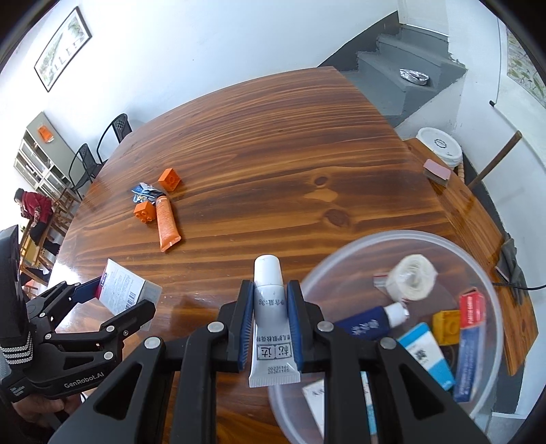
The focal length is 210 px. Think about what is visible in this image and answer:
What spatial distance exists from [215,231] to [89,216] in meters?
0.496

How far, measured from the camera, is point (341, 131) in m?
0.317

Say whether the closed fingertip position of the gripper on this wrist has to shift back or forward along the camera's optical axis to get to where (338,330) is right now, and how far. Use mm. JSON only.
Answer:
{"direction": "back", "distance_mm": 55}

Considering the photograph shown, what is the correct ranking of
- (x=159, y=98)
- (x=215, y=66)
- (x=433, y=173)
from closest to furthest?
1. (x=433, y=173)
2. (x=215, y=66)
3. (x=159, y=98)

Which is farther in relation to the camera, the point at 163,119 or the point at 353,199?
the point at 163,119

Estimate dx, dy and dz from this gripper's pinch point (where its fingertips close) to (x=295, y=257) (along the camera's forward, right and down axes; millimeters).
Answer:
(92, 26, -12)

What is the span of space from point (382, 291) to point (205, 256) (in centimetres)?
20.4

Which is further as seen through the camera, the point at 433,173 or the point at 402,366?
the point at 433,173

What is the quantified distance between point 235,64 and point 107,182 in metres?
1.583

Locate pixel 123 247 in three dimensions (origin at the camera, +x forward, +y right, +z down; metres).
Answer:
(0.314, -0.266, 0.025)

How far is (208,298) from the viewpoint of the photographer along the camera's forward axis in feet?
0.727

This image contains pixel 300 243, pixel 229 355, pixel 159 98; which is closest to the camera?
pixel 229 355

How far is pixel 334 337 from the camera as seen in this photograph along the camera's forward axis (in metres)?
0.070

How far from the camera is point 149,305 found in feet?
0.476

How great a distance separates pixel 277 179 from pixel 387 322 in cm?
22.6

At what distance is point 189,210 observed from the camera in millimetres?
307

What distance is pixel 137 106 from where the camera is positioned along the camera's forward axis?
161.7 centimetres

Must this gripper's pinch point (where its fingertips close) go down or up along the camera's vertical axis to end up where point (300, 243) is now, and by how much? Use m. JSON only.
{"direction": "up", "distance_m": 0.026}

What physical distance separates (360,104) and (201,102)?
21.64 inches

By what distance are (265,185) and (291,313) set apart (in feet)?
0.729

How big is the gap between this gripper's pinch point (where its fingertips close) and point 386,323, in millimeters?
103

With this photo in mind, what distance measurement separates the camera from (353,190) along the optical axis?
0.246 metres

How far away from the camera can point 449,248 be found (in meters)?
0.143

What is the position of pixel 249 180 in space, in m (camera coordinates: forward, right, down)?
(0.304, -0.029, -0.078)

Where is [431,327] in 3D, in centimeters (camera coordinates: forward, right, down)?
(13.9, 15.2, 8.8)

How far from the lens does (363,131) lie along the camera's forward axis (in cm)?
30.5

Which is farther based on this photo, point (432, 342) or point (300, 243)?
point (300, 243)
